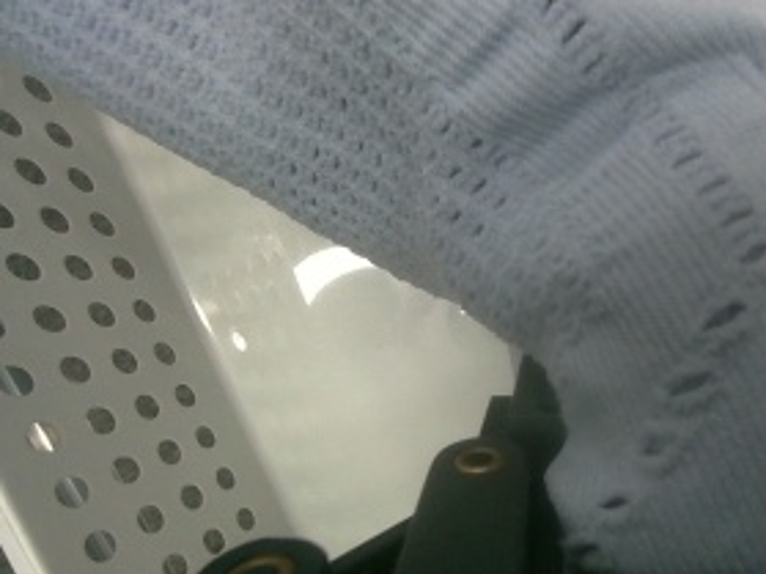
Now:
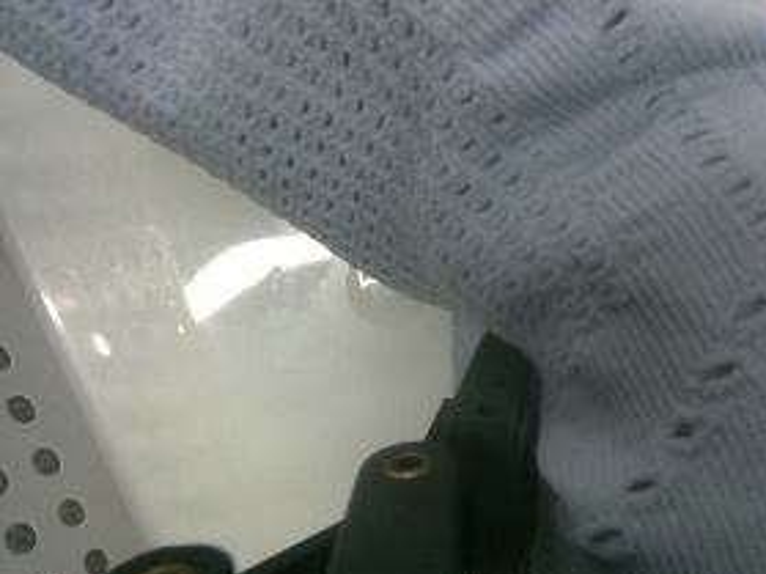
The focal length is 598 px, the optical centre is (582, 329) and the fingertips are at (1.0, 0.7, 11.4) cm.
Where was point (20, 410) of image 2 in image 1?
[184, 397]
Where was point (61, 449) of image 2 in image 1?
[217, 432]
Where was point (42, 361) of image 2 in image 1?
[197, 356]
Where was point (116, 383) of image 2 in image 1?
[253, 377]
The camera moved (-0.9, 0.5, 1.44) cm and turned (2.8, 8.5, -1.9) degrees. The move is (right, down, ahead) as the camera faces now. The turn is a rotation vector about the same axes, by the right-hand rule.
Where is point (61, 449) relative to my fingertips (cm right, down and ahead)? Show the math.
Match in image 1: (217, 432)
Lens distortion: small, but the point shifts too little to triangulate reliably
Estimated depth: about 16.1 cm
Right of the camera: about -14.2 cm
Down from the camera: about 3.2 cm
From the fingertips = (right, down, depth) - fingertips = (-14.2, 3.2, 16.1) - (1.0, 0.7, 11.4) = (-15.2, 2.5, 4.7) cm
Between the fingers? no
